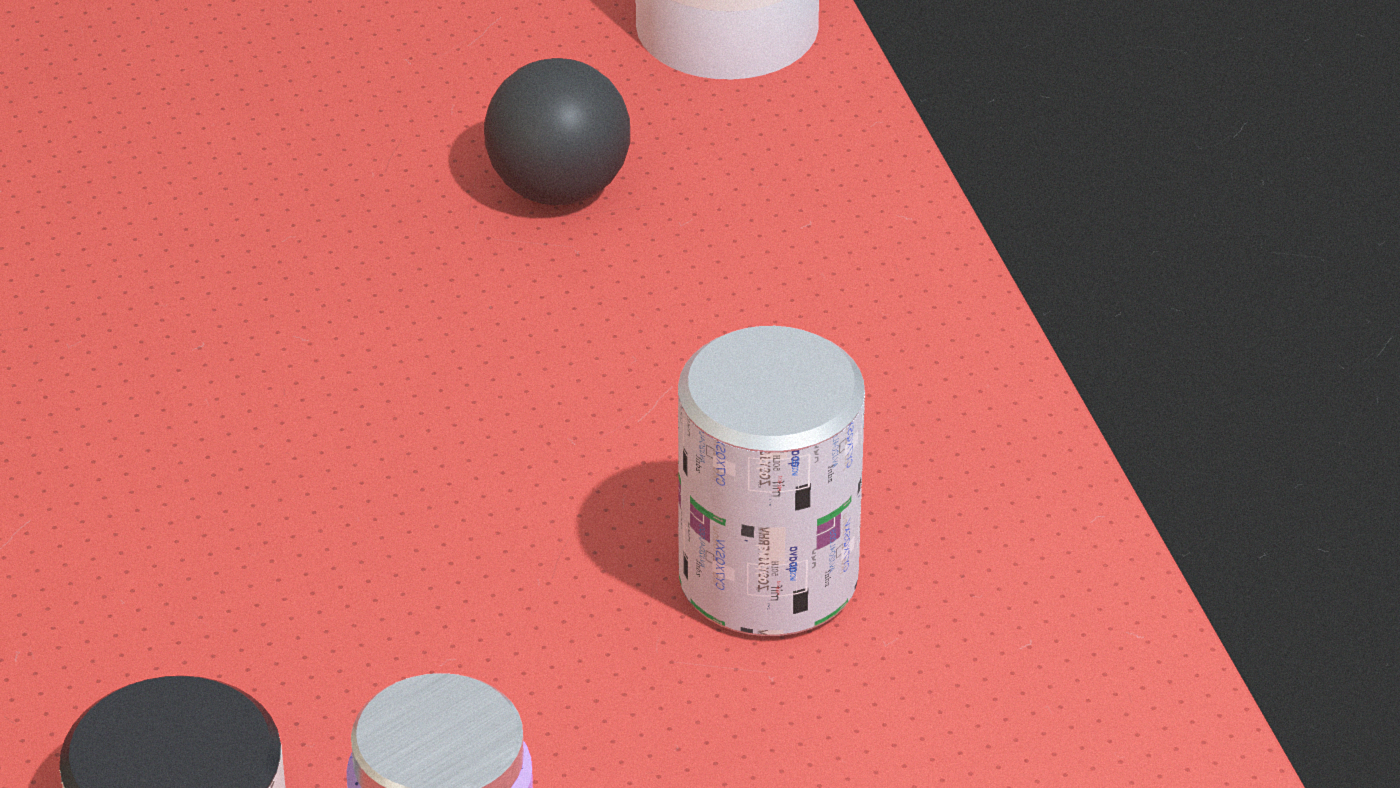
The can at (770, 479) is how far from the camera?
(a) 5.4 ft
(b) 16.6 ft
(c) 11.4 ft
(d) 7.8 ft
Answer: (a)
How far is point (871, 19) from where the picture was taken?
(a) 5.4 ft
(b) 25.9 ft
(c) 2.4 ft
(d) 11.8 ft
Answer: (d)
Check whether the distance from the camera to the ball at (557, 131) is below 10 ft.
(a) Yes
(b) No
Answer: (a)
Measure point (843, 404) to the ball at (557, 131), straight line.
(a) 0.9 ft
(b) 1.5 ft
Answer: (a)
